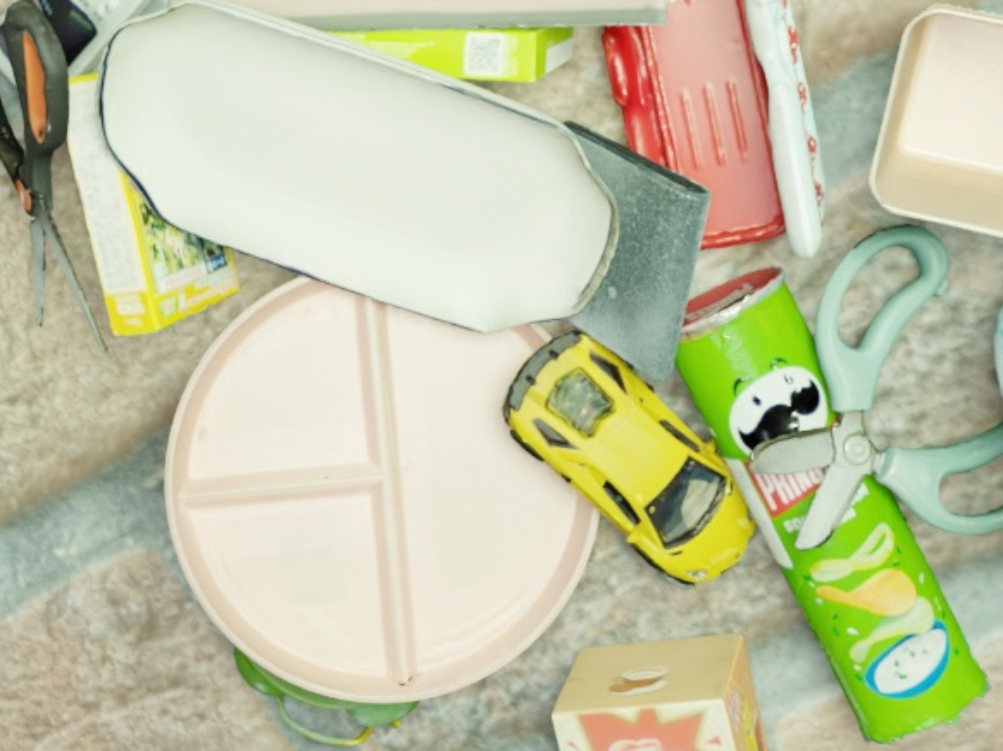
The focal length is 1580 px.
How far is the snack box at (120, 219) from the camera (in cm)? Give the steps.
Opposite edges: (93, 71), (156, 332)
Physical span ≈ 14.6 cm
Span in pixels = √((156 - 93)² + (332 - 71)²) = 268 px
Depth = focal length · physical span / span in pixels = 1580 · 14.6 / 268 = 86.1 cm
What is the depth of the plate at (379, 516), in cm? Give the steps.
Opposite edges: (165, 516), (599, 518)
Physical span ≈ 22.9 cm
Span in pixels = √((599 - 165)² + (518 - 516)²) = 434 px
Depth = focal length · physical span / span in pixels = 1580 · 22.9 / 434 = 83.4 cm
